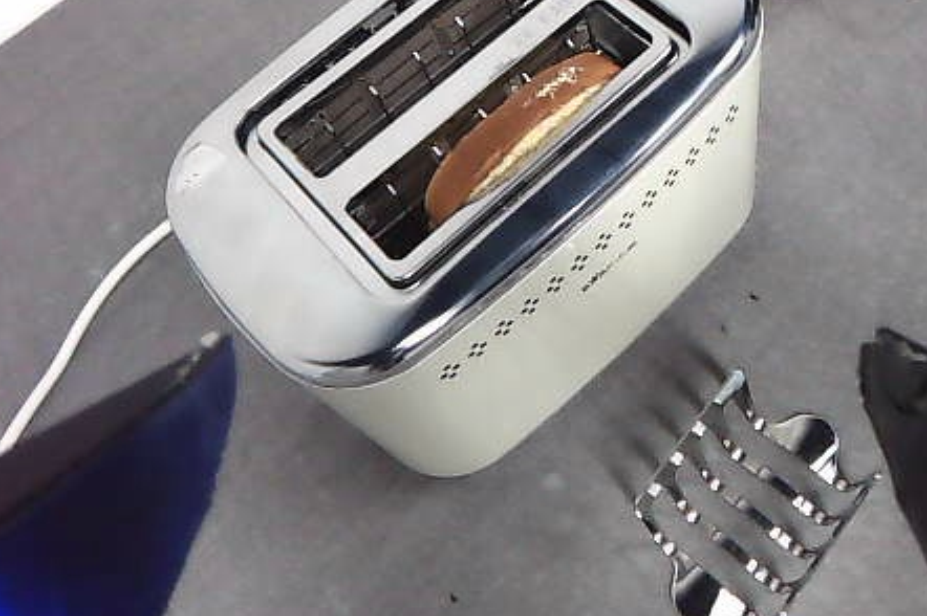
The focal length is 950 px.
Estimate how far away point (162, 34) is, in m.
0.688
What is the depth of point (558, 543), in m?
0.471
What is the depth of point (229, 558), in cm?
49.6
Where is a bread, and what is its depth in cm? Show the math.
Position in the image: (506, 139)
Edges: (426, 208), (603, 57)
Size in the image = sqrt((603 - 426)^2 + (208 - 57)^2) = 233 px
Physical size: about 9.6 cm
Distance = focal length * physical size / size in the image = 950 * 9.6 / 233 = 39.1 cm
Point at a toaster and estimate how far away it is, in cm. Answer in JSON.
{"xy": [445, 338], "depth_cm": 34.8}
